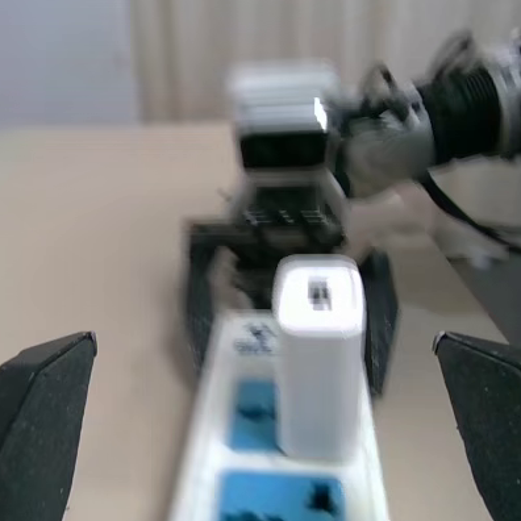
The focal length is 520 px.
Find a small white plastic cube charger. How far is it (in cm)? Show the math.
Position in the image: (319, 350)
Edges: (275, 359), (361, 357)
Size in pixels = √((361 − 275)² + (359 − 357)²) = 86 px
Real size ≈ 2.2 cm
Depth = focal length × real size ÷ size in pixels = 520 × 2.2 ÷ 86 = 13.3 cm
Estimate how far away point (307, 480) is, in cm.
14.5
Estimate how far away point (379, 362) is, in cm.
20.5
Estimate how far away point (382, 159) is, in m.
0.29
